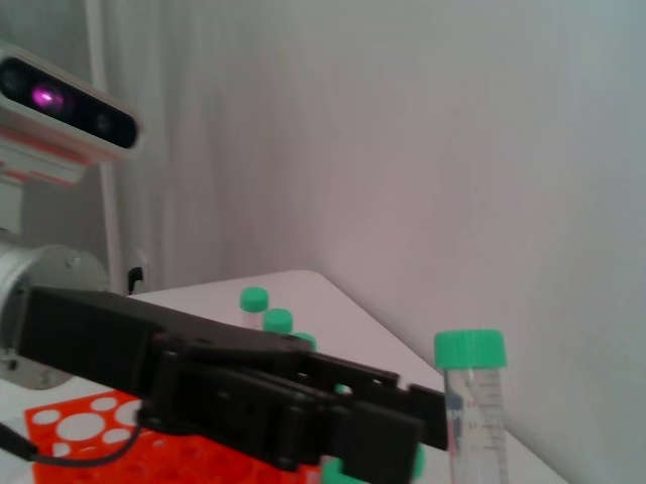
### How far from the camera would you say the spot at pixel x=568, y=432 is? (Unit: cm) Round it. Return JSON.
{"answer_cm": 53}

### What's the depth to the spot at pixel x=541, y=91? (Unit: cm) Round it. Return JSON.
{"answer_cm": 49}

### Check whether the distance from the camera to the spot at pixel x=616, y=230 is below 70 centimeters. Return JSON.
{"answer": true}

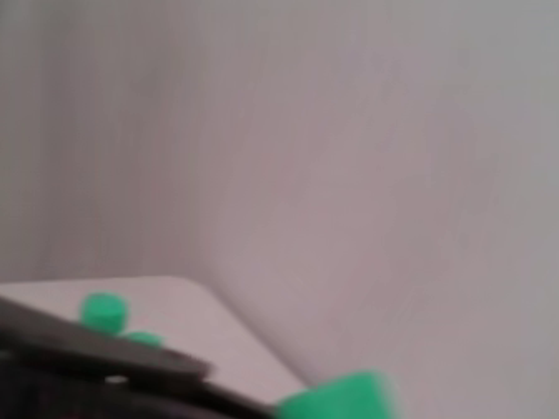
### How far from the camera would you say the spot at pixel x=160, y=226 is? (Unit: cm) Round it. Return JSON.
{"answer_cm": 86}

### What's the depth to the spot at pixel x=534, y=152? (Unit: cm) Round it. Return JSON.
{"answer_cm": 54}

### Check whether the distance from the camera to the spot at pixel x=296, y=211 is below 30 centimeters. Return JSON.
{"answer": false}

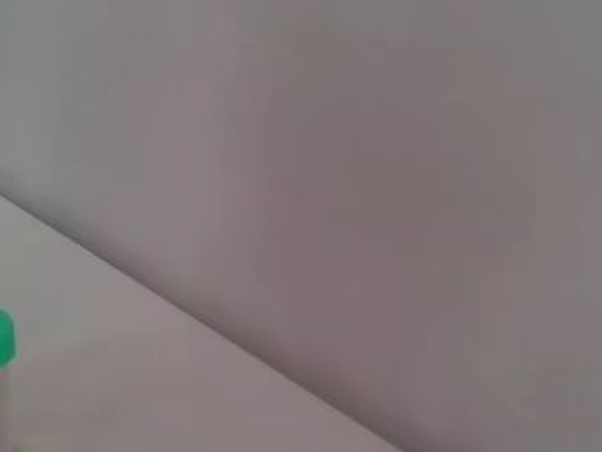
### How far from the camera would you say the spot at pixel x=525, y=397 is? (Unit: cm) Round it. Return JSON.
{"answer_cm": 50}

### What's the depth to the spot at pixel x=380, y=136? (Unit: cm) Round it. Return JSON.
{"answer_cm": 52}

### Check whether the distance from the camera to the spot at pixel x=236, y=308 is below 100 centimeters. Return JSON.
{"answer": true}

